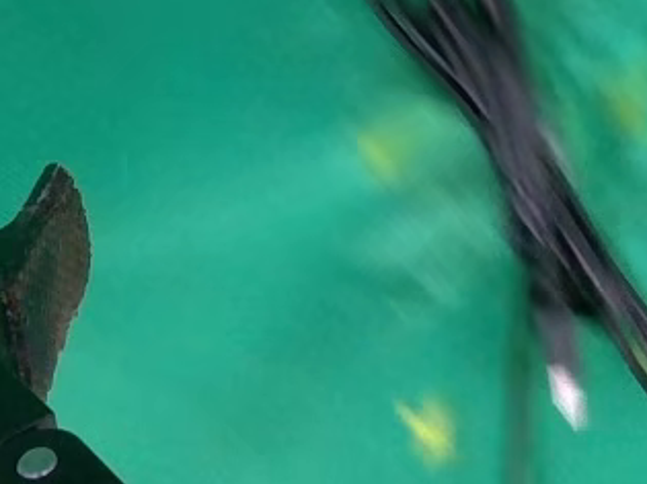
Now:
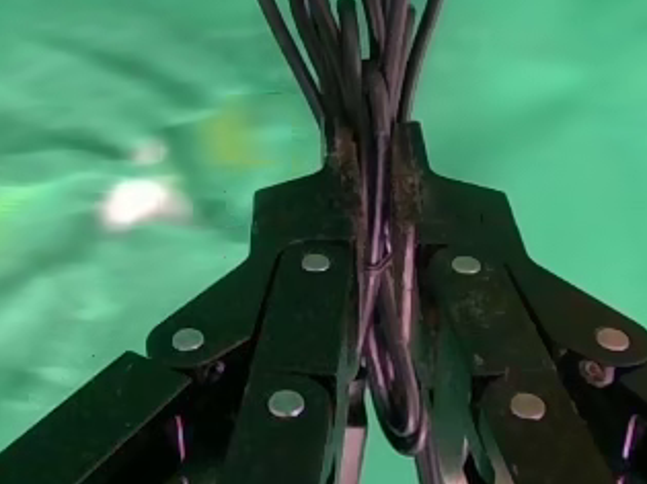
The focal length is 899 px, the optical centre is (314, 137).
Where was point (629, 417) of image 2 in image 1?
on the gripper
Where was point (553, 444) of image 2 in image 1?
on the gripper
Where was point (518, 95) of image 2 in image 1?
out of view
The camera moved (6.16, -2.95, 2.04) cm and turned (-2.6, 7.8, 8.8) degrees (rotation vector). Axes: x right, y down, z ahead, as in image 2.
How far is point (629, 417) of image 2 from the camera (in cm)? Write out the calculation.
In image 1: it moves with the camera, so can't triangulate
Depth by eye ≈ 9.3 cm
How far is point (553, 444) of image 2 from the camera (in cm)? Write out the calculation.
In image 1: it moves with the camera, so can't triangulate
Depth by eye ≈ 8.2 cm
